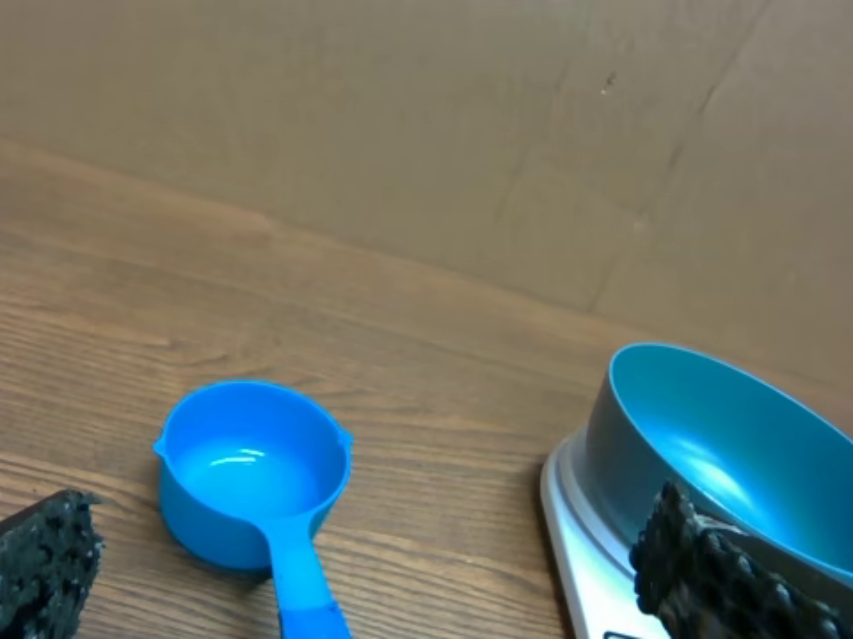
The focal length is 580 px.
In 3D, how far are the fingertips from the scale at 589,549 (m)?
0.263m

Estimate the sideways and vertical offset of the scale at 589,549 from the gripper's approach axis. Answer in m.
right 0.114m, down 0.178m

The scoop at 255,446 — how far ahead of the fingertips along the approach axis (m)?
0.177m

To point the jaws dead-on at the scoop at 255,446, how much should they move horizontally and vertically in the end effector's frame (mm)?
left 67mm, down 124mm

